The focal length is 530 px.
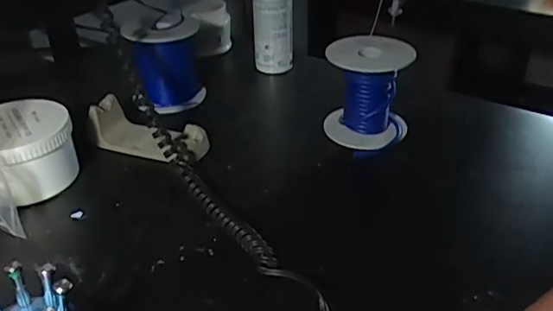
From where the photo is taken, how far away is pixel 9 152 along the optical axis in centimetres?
43.3

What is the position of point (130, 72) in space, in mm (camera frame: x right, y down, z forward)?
(-137, -78, 494)

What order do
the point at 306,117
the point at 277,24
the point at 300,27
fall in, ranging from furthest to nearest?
the point at 300,27 > the point at 277,24 > the point at 306,117

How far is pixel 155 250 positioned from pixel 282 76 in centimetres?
35.0

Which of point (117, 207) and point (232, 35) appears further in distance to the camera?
point (232, 35)

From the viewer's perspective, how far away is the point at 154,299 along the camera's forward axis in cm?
37.5

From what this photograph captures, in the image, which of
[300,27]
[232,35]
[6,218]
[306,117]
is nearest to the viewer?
[6,218]

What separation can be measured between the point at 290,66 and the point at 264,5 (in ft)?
0.28

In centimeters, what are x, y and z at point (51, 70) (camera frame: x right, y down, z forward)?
(-31.1, -11.7, 73.0)

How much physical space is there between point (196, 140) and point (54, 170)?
133mm

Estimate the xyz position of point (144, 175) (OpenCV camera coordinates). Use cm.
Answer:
(-12.6, 1.9, 50.4)

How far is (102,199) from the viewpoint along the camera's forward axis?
1.557 feet

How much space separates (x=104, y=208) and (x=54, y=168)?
59mm

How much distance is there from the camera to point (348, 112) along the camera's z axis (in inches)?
21.69

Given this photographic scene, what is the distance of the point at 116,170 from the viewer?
1.681ft

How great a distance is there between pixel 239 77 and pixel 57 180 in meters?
0.30

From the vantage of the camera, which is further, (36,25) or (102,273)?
(36,25)

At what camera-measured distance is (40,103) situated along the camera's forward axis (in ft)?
1.64

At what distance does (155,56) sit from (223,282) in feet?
0.98

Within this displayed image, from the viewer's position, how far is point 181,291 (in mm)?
383

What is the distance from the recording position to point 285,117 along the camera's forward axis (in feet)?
2.02

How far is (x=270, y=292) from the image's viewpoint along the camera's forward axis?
0.37 m

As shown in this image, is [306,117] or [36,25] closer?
[306,117]
